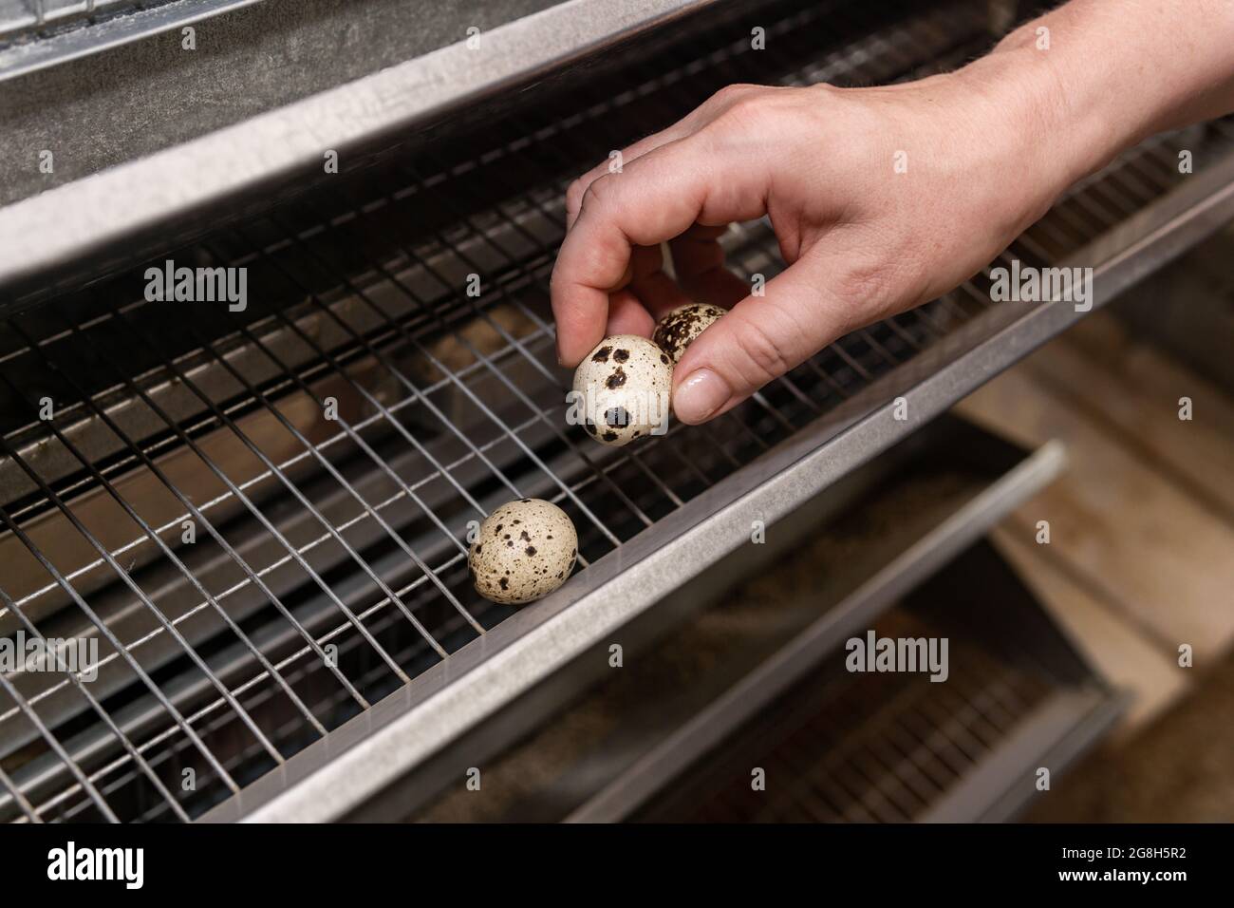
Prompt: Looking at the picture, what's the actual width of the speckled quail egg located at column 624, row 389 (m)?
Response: about 0.025 meters

